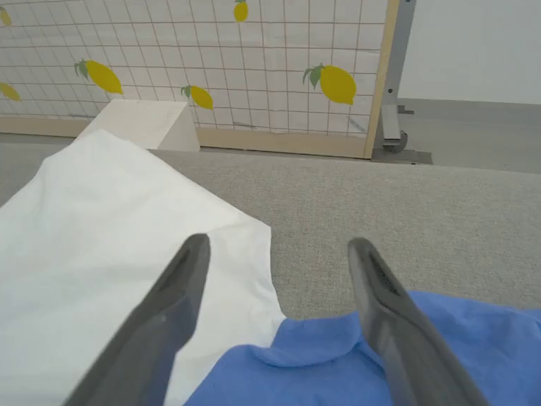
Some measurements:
Which has the larger distance to the camera, the point at column 500, row 183 or the point at column 282, row 275? Return JSON. -> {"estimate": "point at column 500, row 183"}
Please tell me the depth of the point at column 170, row 177 as seen from the camera. In cm, please. Return JSON. -> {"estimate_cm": 28.5}
If I'm looking through this camera, how far away is the point at column 342, row 164 in cm? Return JSON. -> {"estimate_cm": 37.3}
Let me know the depth of the point at column 98, row 148. In cm, please. Return JSON. -> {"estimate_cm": 29.5}
Work out how far the point at column 282, row 59 is from the camera's viewpoint. In cm, please. Return JSON. -> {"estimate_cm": 76.8}
how far away is the point at column 254, row 6 from the camera in this shot
In cm, please. Return JSON. -> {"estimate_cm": 70.3}
